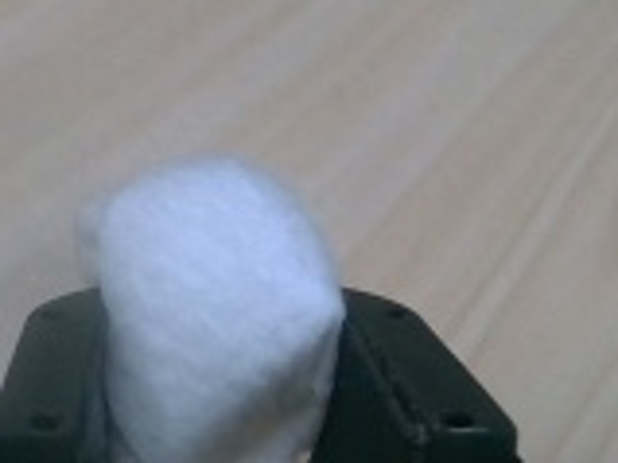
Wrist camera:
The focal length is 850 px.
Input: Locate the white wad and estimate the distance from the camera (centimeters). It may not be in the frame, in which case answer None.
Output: (215, 340), 9.1 cm
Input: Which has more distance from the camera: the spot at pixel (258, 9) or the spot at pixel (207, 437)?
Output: the spot at pixel (258, 9)
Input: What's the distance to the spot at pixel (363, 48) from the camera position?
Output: 18.4 cm
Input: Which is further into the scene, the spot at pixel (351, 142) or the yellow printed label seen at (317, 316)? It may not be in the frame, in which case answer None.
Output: None
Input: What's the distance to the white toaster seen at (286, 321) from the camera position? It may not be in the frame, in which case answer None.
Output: None
